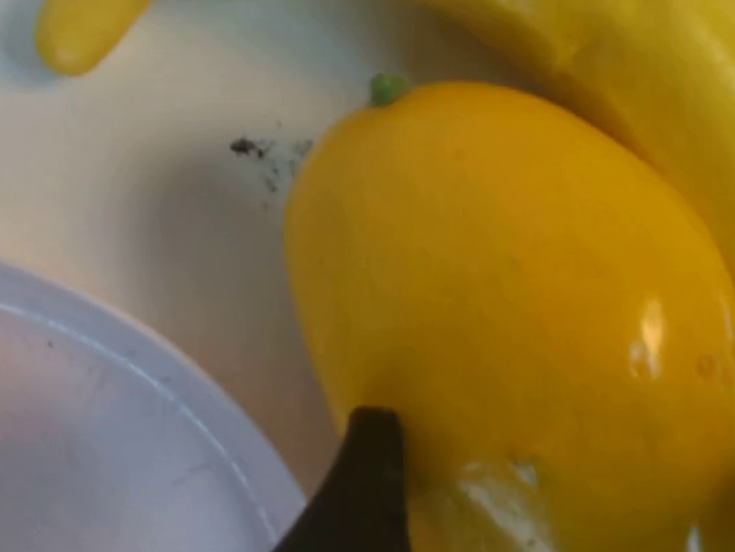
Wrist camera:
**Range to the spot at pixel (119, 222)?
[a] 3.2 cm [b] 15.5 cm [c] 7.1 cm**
b

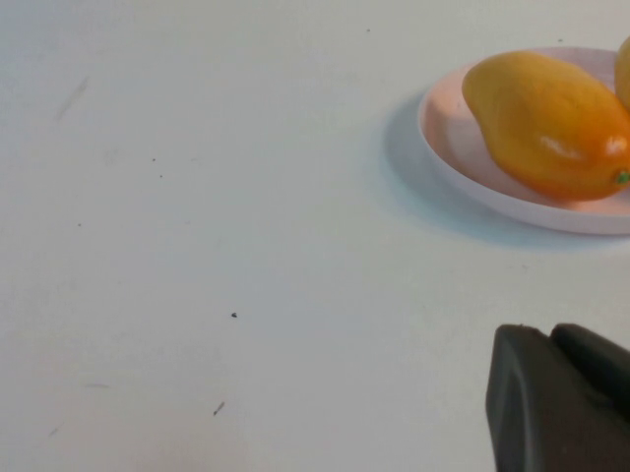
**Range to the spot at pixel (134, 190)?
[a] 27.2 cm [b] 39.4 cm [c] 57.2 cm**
b

